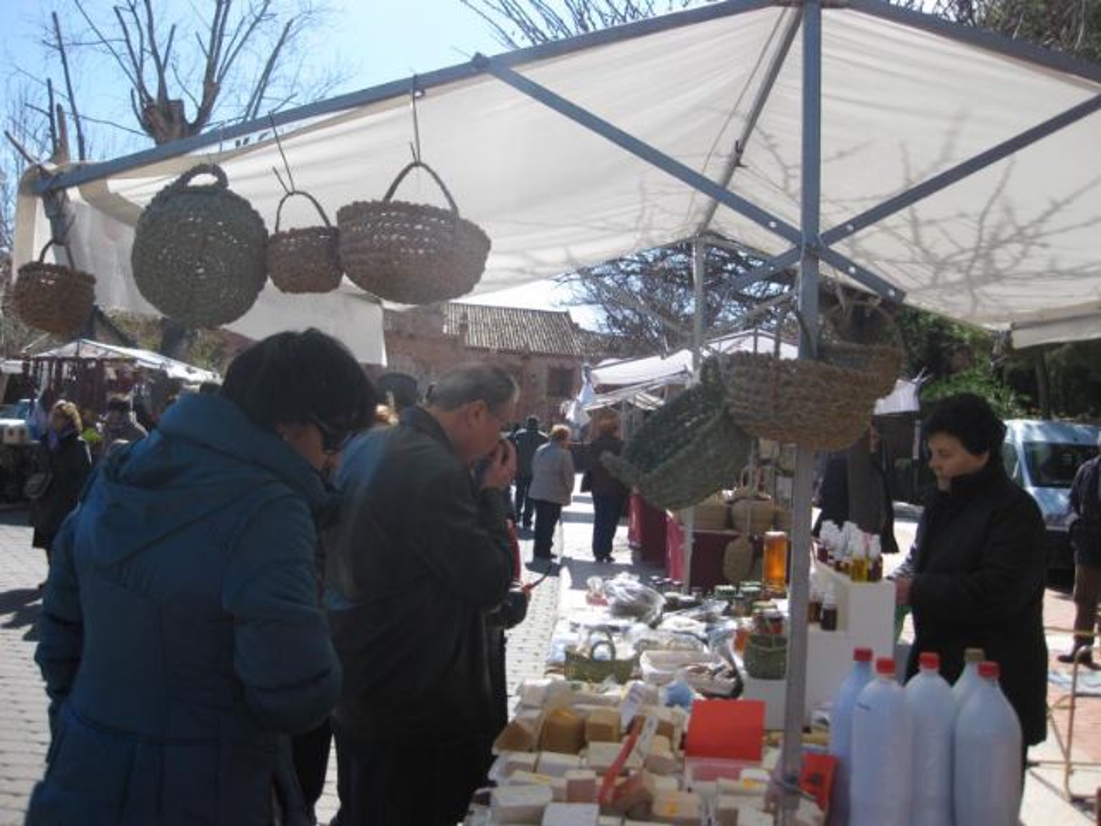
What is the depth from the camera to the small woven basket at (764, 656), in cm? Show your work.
Opposite edges: (765, 634), (765, 680)
Actual span across the line of sight ≈ 15.6 cm
Span in pixels = 680 − 634 = 46 px
Focal length ≈ 980 px
Distance from the camera = focal length × actual span / span in pixels = 980 × 15.6 / 46 = 332.3 cm
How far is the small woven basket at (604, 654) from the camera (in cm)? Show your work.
Opposite edges: (564, 657), (636, 657)
Actual span across the line of sight ≈ 26.3 cm
Span in pixels = 636 − 564 = 72 px
Distance from the camera = focal length × actual span / span in pixels = 980 × 26.3 / 72 = 358.0 cm
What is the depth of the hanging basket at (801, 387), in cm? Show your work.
Opposite edges: (719, 375), (899, 375)
Actual span across the line of sight ≈ 37.4 cm
Span in pixels = 899 − 719 = 180 px
Distance from the camera = focal length × actual span / span in pixels = 980 × 37.4 / 180 = 203.6 cm
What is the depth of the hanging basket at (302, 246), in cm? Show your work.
Opposite edges: (299, 189), (299, 294)
Actual span across the line of sight ≈ 32.3 cm
Span in pixels = 294 − 189 = 105 px
Distance from the camera = focal length × actual span / span in pixels = 980 × 32.3 / 105 = 301.5 cm
